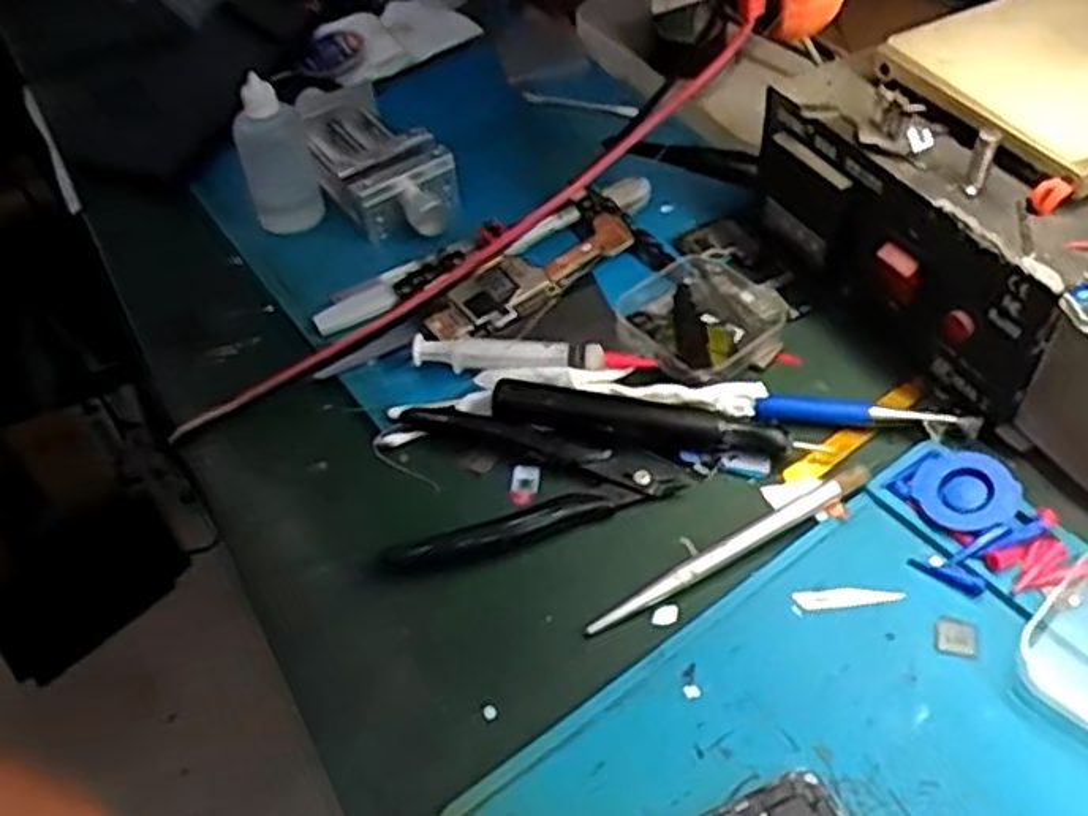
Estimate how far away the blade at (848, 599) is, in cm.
38.1
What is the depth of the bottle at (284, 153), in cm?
53.7
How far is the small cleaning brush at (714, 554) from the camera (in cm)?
39.6
